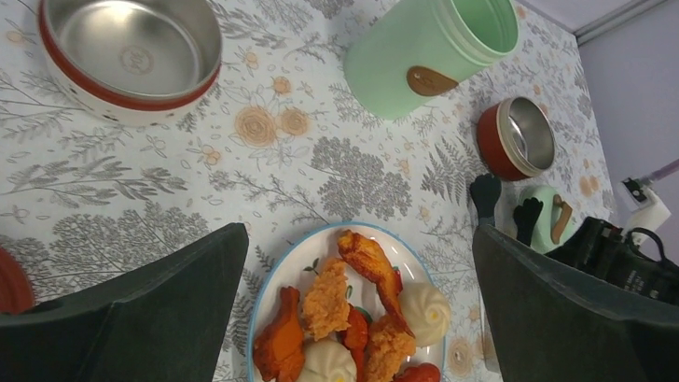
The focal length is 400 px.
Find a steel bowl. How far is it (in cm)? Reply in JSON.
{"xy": [129, 28], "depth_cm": 32.1}
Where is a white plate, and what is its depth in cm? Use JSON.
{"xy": [290, 274], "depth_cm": 33.8}
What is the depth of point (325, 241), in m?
0.364
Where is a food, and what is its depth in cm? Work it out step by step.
Position in the image: (280, 358)
Edge pixels: (256, 337), (303, 337)
Apparent span = 303 - 256 = 47 px
True span ≈ 3.5 cm
Distance from the camera = focal length * true span / apparent span = 400 * 3.5 / 47 = 29.8 cm
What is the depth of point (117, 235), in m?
0.282
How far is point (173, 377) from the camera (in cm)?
9.3
